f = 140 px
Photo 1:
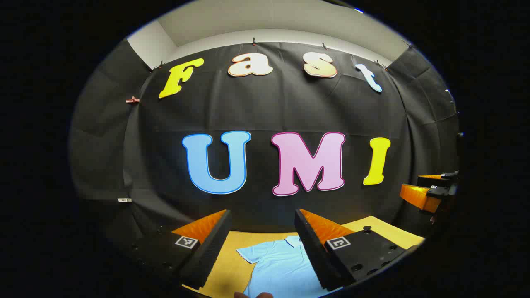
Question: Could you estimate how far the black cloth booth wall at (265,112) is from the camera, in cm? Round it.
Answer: 57 cm

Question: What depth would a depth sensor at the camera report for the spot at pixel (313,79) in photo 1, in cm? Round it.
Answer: 58 cm

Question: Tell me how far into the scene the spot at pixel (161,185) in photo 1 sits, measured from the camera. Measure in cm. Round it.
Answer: 55 cm

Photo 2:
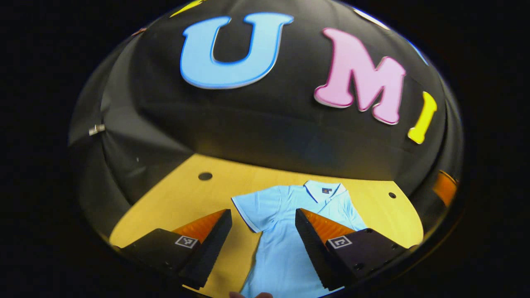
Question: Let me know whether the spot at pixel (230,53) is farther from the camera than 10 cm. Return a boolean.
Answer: true

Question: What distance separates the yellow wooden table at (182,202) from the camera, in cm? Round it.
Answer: 30 cm

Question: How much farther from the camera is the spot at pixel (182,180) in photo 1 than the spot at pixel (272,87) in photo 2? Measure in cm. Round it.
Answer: 25 cm

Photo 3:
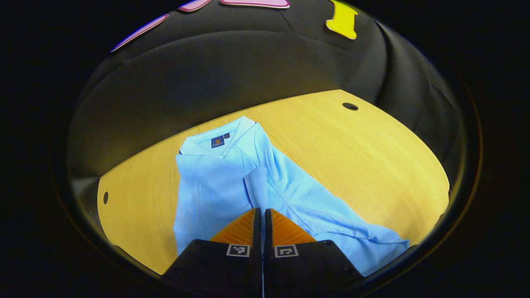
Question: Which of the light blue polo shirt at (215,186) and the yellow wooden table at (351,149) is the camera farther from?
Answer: the yellow wooden table

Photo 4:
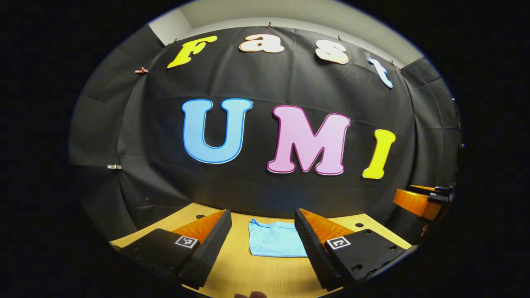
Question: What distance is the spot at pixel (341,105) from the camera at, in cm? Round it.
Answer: 49 cm

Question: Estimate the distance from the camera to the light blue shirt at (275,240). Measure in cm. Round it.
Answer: 43 cm

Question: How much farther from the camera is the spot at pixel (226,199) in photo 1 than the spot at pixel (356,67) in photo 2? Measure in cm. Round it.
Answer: 34 cm

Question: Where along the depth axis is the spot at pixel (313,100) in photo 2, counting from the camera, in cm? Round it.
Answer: 31 cm

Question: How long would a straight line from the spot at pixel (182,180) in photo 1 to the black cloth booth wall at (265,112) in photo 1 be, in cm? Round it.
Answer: 55 cm

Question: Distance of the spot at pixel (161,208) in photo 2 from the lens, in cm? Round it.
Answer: 26 cm

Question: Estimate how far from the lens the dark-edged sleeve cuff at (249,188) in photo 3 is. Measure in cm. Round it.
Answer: 16 cm

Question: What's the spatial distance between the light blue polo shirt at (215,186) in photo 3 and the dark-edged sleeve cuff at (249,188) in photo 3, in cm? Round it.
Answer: 5 cm

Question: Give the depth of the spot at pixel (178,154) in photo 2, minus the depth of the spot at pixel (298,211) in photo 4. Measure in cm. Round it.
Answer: 38 cm

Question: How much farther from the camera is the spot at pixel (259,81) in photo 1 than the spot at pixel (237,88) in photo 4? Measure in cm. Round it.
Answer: 8 cm

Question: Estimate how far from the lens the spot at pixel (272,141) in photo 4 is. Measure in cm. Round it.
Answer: 52 cm

